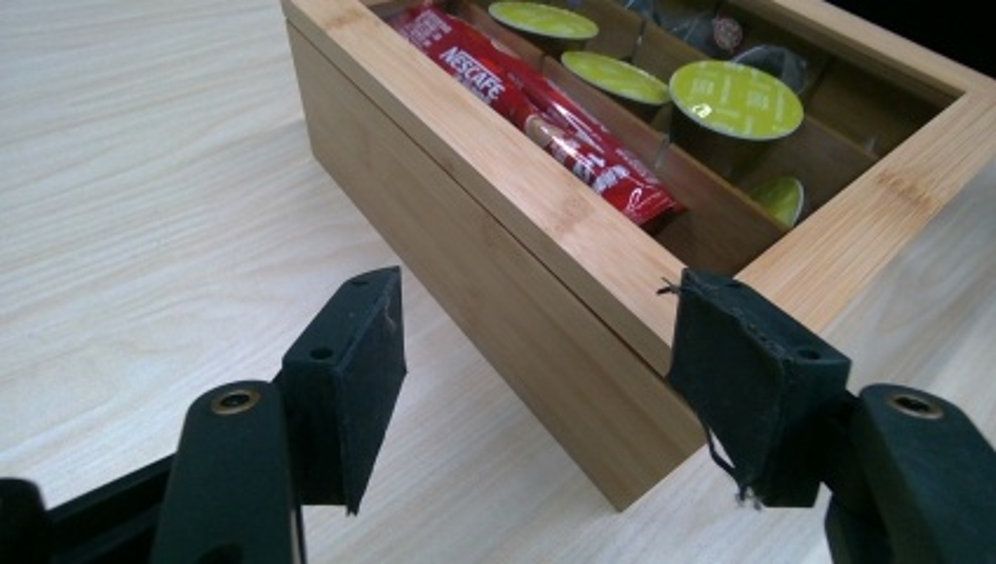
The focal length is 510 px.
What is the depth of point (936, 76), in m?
0.220
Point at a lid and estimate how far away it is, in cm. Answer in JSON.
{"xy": [727, 95], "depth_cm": 20.4}
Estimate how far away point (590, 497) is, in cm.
18.2
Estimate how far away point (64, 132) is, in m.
0.268
